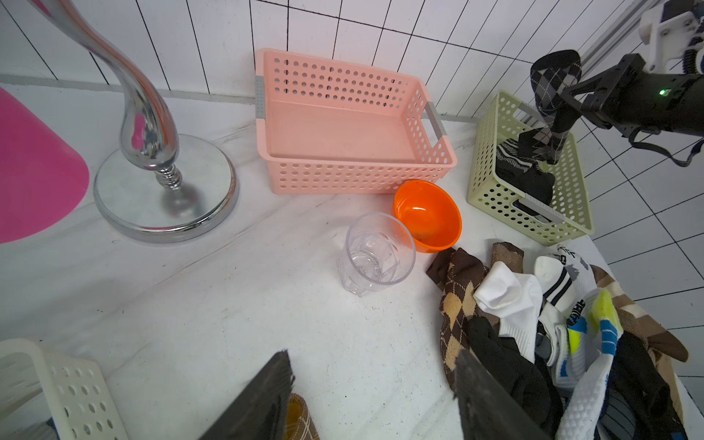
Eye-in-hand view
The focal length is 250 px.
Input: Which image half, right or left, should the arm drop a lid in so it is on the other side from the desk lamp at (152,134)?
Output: Right.
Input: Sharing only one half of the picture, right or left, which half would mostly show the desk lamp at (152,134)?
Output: Left.
